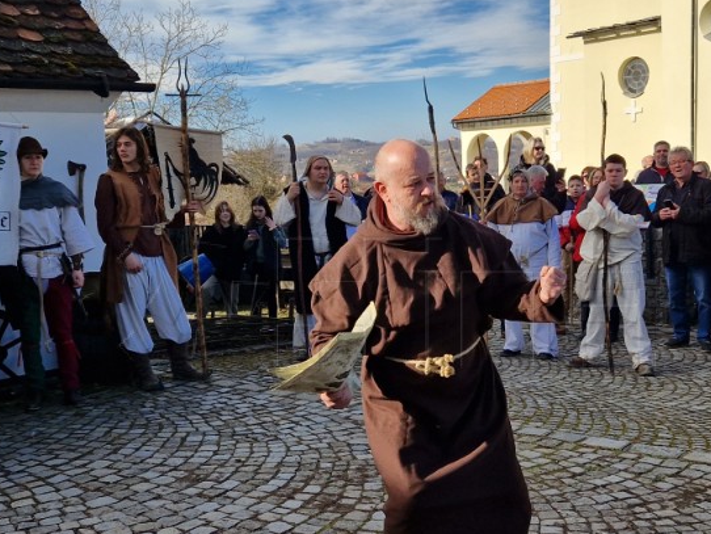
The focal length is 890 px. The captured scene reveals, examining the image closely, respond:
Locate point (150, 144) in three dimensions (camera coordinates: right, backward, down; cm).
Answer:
(-226, -986, -134)

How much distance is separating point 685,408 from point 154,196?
532 centimetres

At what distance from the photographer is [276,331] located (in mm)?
11011

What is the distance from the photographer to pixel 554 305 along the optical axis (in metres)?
4.00

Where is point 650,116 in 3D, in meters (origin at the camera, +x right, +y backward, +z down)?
(9.93, -30.12, -5.08)

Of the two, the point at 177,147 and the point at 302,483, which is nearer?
the point at 302,483

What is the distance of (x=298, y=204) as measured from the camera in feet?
31.0

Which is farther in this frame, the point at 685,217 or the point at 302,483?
the point at 685,217

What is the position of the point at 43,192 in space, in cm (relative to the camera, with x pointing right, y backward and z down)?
(-288, -825, -69)

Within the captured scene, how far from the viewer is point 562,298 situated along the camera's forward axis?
13.5 feet

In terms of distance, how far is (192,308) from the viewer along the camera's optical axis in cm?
1380

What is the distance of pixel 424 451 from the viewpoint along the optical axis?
3.91 m

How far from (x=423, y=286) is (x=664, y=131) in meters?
27.0

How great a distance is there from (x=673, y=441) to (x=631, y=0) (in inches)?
1216

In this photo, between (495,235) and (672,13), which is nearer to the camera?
(495,235)

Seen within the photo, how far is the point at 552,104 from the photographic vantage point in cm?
3599

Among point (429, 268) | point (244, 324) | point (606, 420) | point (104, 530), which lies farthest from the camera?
point (244, 324)

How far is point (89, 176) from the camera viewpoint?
9.93m

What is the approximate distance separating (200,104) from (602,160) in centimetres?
2554

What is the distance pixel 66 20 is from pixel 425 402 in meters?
8.29

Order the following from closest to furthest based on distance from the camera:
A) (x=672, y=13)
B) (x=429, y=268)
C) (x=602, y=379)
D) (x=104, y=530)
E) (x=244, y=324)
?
(x=429, y=268) → (x=104, y=530) → (x=602, y=379) → (x=244, y=324) → (x=672, y=13)

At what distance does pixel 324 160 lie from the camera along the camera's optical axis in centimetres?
953

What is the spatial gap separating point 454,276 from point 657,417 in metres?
3.88
